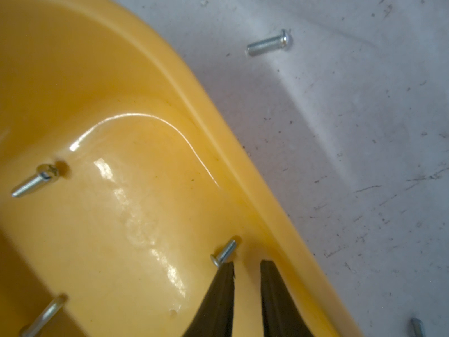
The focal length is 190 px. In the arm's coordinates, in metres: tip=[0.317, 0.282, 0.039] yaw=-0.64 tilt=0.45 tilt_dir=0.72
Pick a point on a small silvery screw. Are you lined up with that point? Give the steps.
Small silvery screw: pixel (46, 176)
Where the gripper would land: (243, 254)
Gap right in the image ≈ -0.103 m
Gap up in the image ≈ 0.044 m
Image right, in the arm's axes = (cos(yaw), sin(yaw)) = (cos(-0.64), sin(-0.64)) = (0.802, -0.597)
Image up, in the arm's axes = (-sin(yaw), cos(yaw)) = (0.597, 0.802)
Move = gap right · image right + gap up · image up = -0.103 · (0.802, -0.597) + 0.044 · (0.597, 0.802) = (-0.056, 0.097) m
Goal = tip + move = (0.317, 0.282) + (-0.056, 0.097) = (0.261, 0.379) m
Length of the move = √((-0.056)² + 0.097²) = 0.112 m
Lined up (within 0.02 m)? 0.112 ≥ 0.02, so no
